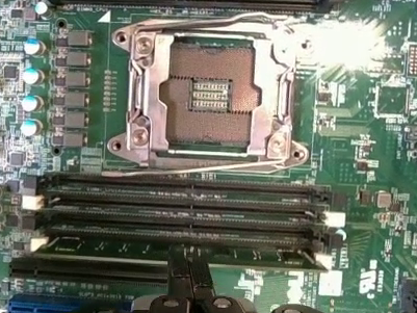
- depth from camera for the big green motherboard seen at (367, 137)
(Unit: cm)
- Looks like 21.8 cm.
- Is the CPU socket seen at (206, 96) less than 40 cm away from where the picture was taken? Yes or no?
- Yes
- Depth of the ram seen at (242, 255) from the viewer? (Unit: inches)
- It's 8.3 in away.
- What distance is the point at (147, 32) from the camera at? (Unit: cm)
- About 20.5 cm from the camera.
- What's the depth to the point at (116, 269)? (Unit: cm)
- I'd estimate 20.5 cm.
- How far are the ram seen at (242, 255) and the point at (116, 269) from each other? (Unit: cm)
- Roughly 6.4 cm in a straight line.
